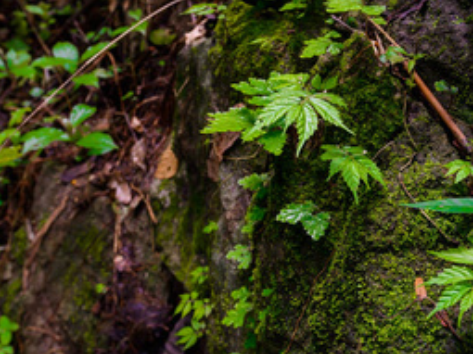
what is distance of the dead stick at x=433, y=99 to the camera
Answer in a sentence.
The dead stick at x=433, y=99 lies at roughly 0.536 meters from the camera.
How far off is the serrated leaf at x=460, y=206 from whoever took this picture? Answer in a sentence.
The serrated leaf at x=460, y=206 appears at a camera distance of 0.401 meters.
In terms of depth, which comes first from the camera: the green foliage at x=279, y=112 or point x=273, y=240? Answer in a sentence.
Between the green foliage at x=279, y=112 and point x=273, y=240, the one more in the foreground is the green foliage at x=279, y=112.
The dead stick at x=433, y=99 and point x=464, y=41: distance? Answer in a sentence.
The actual distance between the dead stick at x=433, y=99 and point x=464, y=41 is close to 0.080 meters.
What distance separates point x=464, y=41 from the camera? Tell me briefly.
In camera coordinates, point x=464, y=41 has a depth of 0.544 meters.
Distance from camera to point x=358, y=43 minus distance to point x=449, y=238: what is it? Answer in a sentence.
The depth gap between point x=449, y=238 and the farther point x=358, y=43 is 0.125 meters.
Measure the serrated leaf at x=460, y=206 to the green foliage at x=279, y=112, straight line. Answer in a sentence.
The vector from the serrated leaf at x=460, y=206 to the green foliage at x=279, y=112 has a length of 0.189 meters.
